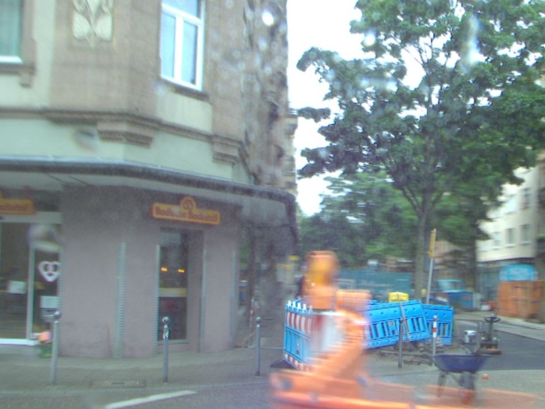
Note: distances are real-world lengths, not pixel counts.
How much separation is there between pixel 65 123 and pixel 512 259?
43.3 m

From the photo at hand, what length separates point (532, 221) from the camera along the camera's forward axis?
45.9 meters

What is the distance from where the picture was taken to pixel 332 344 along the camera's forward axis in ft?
11.7

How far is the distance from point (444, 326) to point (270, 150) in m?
11.7

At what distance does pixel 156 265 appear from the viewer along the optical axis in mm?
11245

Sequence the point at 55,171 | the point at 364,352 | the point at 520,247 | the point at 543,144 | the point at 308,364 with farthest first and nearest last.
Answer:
the point at 520,247, the point at 543,144, the point at 55,171, the point at 308,364, the point at 364,352

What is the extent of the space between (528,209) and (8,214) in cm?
4386

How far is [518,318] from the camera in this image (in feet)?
99.7

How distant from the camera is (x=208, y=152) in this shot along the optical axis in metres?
12.4

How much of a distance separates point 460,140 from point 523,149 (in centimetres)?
203

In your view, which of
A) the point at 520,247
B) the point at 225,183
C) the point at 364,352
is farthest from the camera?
the point at 520,247

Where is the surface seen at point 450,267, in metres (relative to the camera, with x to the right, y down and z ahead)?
(22.24, 7.54, 71.52)

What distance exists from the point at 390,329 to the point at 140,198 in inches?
262

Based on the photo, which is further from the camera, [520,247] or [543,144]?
[520,247]

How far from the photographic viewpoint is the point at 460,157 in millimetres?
17488

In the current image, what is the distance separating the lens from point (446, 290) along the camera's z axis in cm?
5136

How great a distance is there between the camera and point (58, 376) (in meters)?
8.85

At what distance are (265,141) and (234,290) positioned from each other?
9.47 m

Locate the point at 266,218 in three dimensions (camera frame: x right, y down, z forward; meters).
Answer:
(-0.12, 0.35, 15.27)

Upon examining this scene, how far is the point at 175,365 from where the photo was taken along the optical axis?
10120mm

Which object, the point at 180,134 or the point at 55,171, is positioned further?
the point at 180,134

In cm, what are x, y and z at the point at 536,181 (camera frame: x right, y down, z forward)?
(2095, -181, 4547)

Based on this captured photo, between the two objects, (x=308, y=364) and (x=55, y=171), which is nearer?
(x=308, y=364)
